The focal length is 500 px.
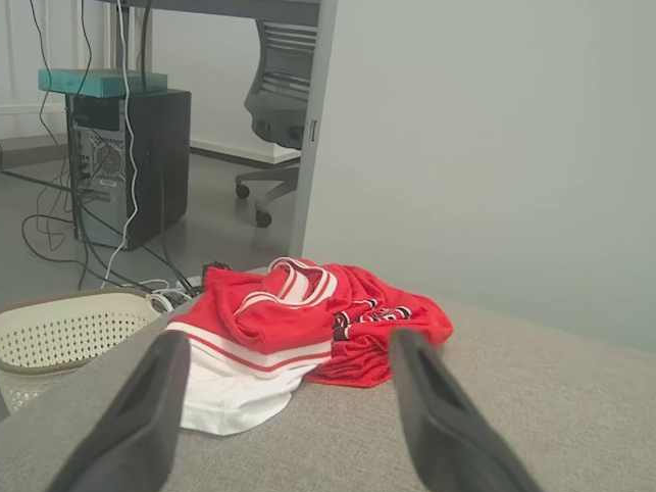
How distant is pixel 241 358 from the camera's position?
34.2cm

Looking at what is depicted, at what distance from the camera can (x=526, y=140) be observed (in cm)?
78.2

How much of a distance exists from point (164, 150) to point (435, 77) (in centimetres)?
110.3

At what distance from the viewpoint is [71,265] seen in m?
1.514

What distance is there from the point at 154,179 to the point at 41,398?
1377 millimetres

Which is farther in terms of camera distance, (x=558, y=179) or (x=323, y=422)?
(x=558, y=179)

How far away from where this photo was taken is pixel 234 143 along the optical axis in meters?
3.271

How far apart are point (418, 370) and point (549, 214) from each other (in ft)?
2.552

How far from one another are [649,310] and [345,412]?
2.124ft

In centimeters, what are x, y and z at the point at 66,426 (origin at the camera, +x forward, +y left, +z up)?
(31.0, 17.4, -11.9)

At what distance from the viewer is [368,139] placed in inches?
34.17

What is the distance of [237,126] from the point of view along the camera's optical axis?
323.1 cm

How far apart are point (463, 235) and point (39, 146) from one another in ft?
7.811

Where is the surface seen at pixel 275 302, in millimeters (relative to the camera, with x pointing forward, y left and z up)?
(378, 40, -43)

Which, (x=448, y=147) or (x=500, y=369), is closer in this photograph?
(x=500, y=369)

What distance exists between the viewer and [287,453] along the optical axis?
0.299m

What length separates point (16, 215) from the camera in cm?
186.8

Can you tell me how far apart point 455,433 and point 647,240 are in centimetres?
81.5

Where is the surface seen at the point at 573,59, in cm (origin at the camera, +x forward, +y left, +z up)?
(73.7, -33.5, 25.3)

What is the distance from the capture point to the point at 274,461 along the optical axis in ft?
0.956

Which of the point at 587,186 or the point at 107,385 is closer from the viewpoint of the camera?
the point at 107,385

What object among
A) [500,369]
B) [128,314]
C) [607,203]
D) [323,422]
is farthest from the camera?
[128,314]

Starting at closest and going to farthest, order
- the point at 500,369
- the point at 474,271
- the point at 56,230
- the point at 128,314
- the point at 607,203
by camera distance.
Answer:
1. the point at 500,369
2. the point at 607,203
3. the point at 474,271
4. the point at 128,314
5. the point at 56,230
